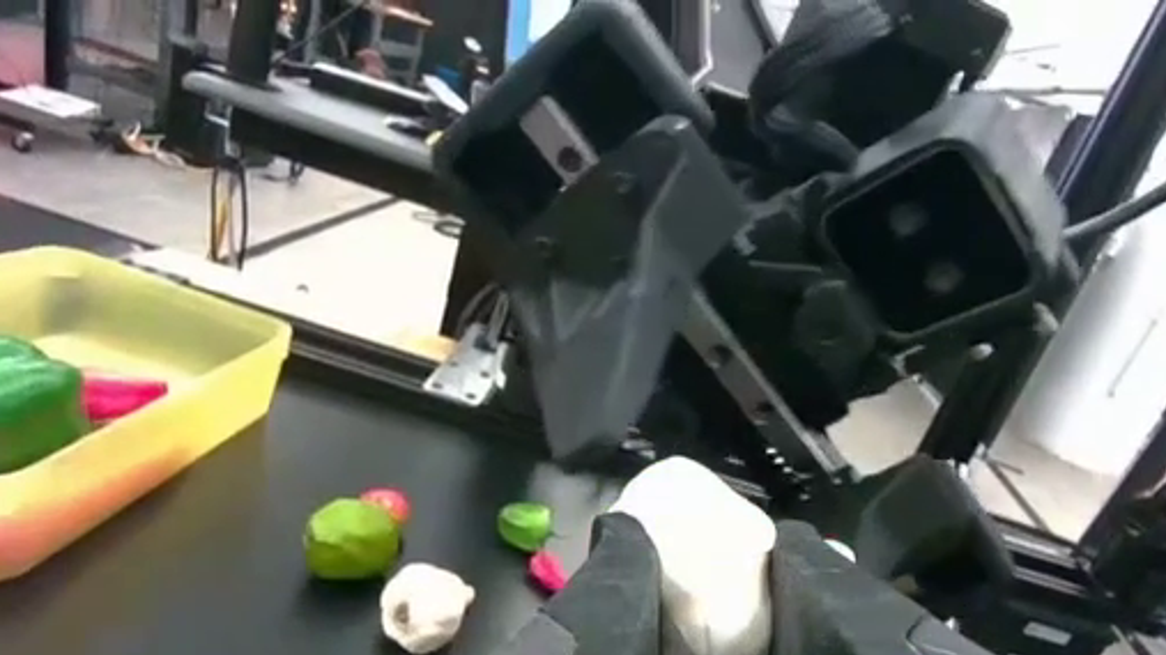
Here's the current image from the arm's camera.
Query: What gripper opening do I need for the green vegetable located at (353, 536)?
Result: The green vegetable located at (353, 536) has a width of 49 mm.
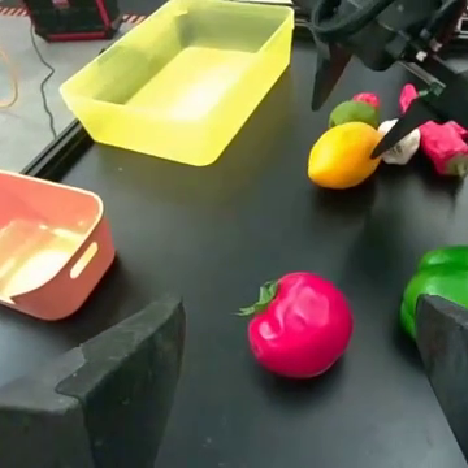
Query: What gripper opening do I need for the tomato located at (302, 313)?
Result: The tomato located at (302, 313) has a width of 67 mm.
